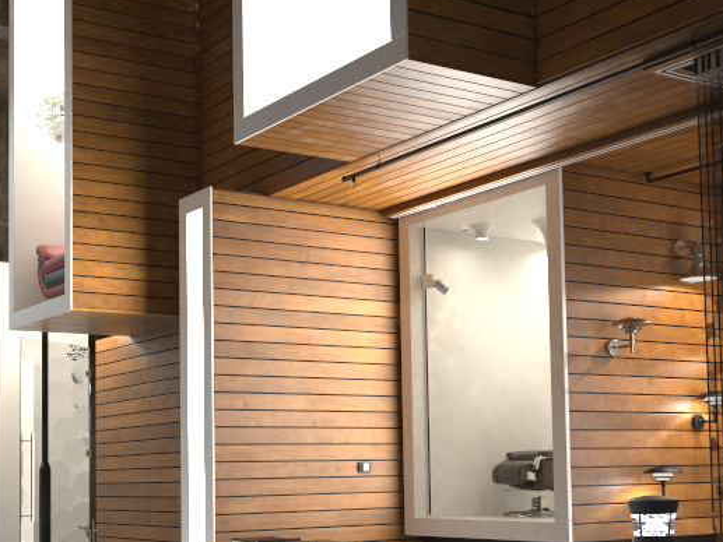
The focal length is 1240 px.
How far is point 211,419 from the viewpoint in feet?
30.9

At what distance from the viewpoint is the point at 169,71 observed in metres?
11.0

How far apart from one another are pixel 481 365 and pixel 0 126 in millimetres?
6941

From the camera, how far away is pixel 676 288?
9.49 meters

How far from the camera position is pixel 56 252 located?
37.1 feet

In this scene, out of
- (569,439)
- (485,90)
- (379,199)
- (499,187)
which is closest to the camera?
(485,90)

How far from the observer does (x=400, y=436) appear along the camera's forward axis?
10362mm

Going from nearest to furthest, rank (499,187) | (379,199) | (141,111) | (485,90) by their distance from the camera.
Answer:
(485,90) → (499,187) → (379,199) → (141,111)

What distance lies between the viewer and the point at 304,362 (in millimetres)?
9954

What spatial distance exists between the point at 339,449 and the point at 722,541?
14.3 feet

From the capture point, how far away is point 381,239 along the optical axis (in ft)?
34.6

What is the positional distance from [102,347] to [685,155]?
6436 millimetres

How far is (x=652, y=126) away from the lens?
8014mm

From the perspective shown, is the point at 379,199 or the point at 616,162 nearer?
the point at 616,162

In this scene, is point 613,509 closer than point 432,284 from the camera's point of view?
Yes

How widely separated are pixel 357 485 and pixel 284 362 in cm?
119

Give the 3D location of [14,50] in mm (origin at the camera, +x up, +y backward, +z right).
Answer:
(2015, -11825, -3197)

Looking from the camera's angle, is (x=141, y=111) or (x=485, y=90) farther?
(x=141, y=111)

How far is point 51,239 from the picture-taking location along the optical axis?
1173 cm

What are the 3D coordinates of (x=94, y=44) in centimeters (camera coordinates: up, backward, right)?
(188, -1068, -223)

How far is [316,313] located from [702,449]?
324 cm

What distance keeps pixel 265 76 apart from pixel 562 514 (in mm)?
3665

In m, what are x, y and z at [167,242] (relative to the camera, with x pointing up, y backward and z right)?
(0.24, -10.76, -1.66)
